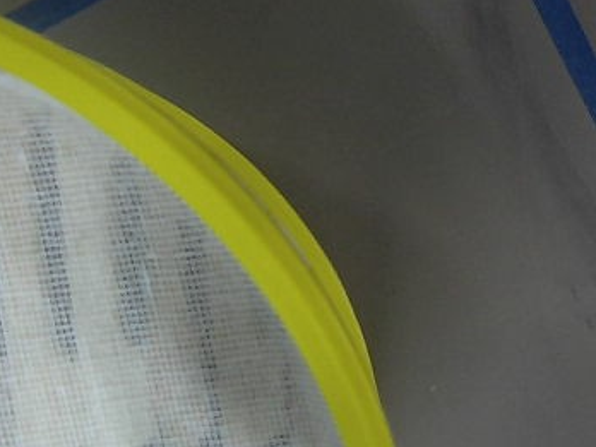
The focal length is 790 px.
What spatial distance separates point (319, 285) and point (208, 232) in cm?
5.3

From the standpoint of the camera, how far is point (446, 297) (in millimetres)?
252

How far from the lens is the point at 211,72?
9.91 inches

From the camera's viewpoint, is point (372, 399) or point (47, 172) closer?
point (372, 399)

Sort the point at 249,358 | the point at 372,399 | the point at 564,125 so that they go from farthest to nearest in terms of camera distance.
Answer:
the point at 564,125
the point at 249,358
the point at 372,399

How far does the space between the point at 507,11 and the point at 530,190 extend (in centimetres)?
5.7

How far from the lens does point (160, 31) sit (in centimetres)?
25.2

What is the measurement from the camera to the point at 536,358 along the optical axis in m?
0.252

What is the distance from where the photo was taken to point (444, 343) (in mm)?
253

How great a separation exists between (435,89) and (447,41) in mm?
15

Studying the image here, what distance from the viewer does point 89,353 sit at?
0.200 m

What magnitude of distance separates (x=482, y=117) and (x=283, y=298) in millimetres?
137

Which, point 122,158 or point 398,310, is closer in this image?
point 122,158

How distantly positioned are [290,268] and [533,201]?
0.138m

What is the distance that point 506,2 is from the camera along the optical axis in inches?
9.84

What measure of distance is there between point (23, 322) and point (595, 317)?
0.568ft

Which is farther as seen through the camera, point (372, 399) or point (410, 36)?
point (410, 36)

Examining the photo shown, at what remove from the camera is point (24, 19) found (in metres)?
0.253

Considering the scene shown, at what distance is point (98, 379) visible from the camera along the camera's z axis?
0.198m

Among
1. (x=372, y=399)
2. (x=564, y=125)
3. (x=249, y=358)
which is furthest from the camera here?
(x=564, y=125)

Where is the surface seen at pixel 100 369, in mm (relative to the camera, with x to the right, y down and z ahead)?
(-49, 36, 199)

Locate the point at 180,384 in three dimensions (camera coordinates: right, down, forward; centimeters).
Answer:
(-2.8, 3.9, 19.2)

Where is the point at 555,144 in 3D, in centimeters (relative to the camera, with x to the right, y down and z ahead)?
(8.2, -2.5, 25.1)
